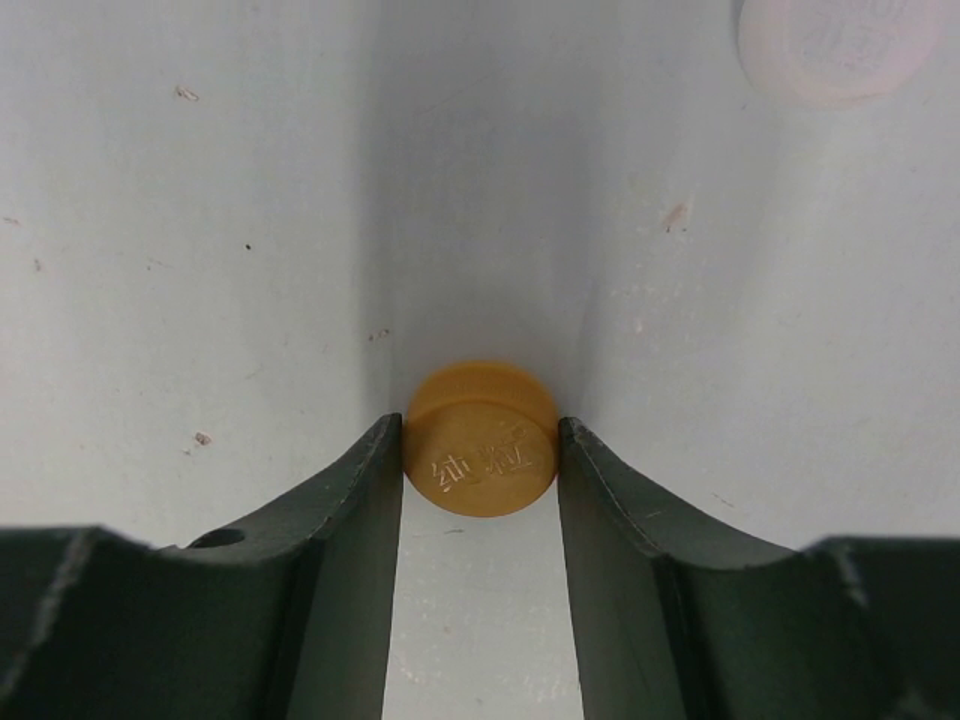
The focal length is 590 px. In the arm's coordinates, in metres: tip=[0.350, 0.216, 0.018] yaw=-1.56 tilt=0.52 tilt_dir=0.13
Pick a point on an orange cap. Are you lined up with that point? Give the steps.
Orange cap: at (482, 419)
Where the gripper would land: (482, 430)
Gap right in the picture ≈ 0.001 m
Gap up in the picture ≈ 0.009 m
Picture right, in the arm's axes = (cos(yaw), sin(yaw)) = (cos(-1.56), sin(-1.56)) = (0.011, -1.000)
Picture up, in the arm's axes = (-sin(yaw), cos(yaw)) = (1.000, 0.011)
Move = gap right × picture right + gap up × picture up = 0.001 × (0.011, -1.000) + 0.009 × (1.000, 0.011) = (0.009, -0.001) m
New position = tip + move = (0.350, 0.216) + (0.009, -0.001) = (0.359, 0.215) m
Length of the move = √(0.009² + (-0.001)²) = 0.009 m
Lined up (within 0.02 m)? 0.009 < 0.02, so yes
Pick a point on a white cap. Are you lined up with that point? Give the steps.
White cap: at (812, 53)
Where the gripper would land: (482, 430)
Gap right in the picture ≈ 0.067 m
Gap up in the picture ≈ 0.084 m
Picture right, in the arm's axes = (cos(yaw), sin(yaw)) = (cos(-1.56), sin(-1.56)) = (0.011, -1.000)
Picture up, in the arm's axes = (-sin(yaw), cos(yaw)) = (1.000, 0.011)
Move = gap right × picture right + gap up × picture up = 0.067 × (0.011, -1.000) + 0.084 × (1.000, 0.011) = (0.085, -0.066) m
New position = tip + move = (0.350, 0.216) + (0.085, -0.066) = (0.435, 0.150) m
Length of the move = √(0.085² + (-0.066)²) = 0.108 m
Lined up (within 0.02 m)? 0.108 ≥ 0.02, so no
